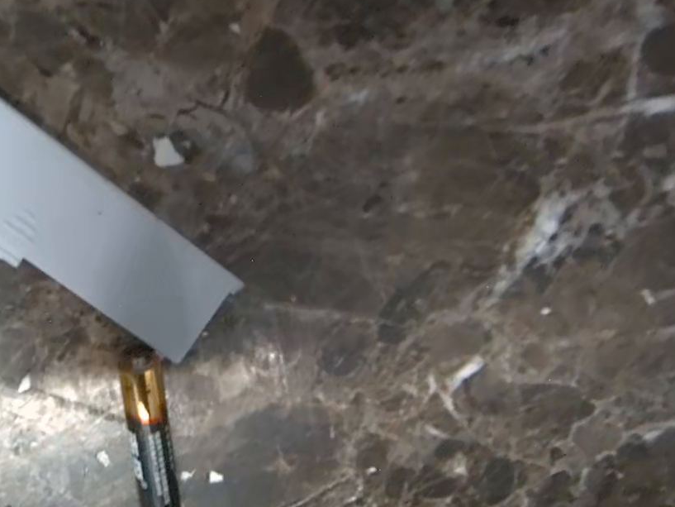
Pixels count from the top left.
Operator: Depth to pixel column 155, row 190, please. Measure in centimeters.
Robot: 12.1 cm.
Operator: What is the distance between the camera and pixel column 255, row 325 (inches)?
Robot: 5.5 in.
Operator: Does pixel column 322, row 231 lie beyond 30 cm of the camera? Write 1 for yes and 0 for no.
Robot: 0
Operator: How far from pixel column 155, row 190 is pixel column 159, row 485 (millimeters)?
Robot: 67 mm.
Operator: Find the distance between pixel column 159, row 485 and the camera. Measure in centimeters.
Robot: 13.3 cm.
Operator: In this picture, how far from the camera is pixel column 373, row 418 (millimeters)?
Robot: 159 mm.
